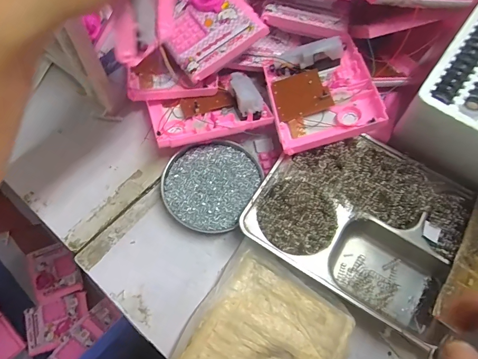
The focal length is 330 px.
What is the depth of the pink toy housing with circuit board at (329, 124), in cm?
45.0
